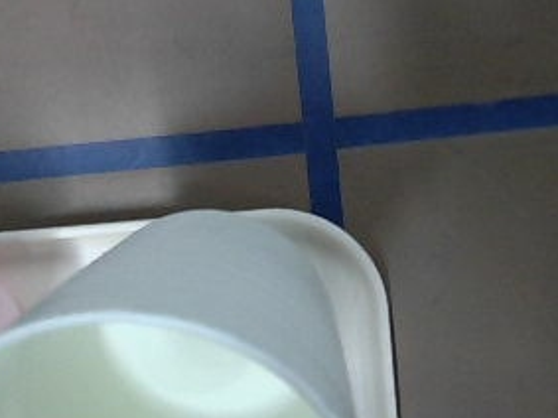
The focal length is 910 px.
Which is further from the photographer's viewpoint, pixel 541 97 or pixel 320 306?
pixel 541 97

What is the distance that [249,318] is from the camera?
0.154 m

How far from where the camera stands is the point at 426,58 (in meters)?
0.280

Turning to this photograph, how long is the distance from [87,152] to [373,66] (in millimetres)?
94

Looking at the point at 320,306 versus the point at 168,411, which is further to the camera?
the point at 168,411

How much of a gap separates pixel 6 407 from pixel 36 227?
0.379 feet

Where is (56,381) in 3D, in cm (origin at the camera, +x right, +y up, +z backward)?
(-4.9, -3.8, -20.7)

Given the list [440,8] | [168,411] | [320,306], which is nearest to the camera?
[320,306]

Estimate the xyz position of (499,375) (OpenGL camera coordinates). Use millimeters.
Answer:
(72, -54, -298)

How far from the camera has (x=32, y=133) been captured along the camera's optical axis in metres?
0.289

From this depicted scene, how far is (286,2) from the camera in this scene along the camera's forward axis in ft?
0.912

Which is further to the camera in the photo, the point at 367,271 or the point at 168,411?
the point at 367,271

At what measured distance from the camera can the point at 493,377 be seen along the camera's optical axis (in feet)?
0.979

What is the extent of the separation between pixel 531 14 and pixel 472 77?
2.6 cm

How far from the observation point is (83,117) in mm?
288

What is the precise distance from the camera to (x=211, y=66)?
283 millimetres

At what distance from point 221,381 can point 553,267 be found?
122 mm

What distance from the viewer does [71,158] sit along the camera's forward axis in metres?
0.291

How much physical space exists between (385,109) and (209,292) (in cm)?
14.1

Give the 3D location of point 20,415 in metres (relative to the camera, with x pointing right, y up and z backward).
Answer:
(-0.053, -0.042, -0.193)

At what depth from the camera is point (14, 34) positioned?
0.283 meters

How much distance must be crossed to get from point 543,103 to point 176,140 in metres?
0.115

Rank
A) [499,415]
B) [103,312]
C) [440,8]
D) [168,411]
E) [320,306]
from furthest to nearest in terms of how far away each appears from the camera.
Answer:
[499,415], [440,8], [168,411], [320,306], [103,312]
